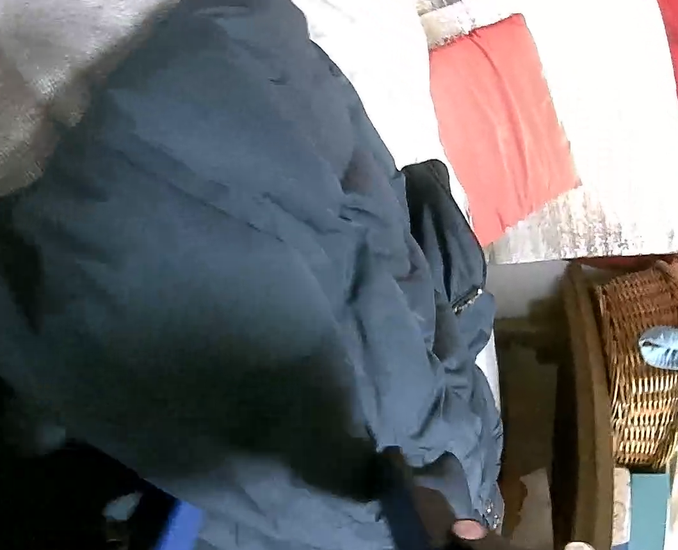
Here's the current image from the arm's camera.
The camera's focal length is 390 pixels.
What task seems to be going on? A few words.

Handling or folding clothing on a bed

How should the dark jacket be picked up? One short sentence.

Pinch a fold of the fabric firmly and lift it slowly so it doesn't snag.

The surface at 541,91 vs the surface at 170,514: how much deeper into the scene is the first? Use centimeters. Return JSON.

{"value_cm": 59.7}

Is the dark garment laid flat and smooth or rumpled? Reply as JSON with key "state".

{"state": "rumpled"}

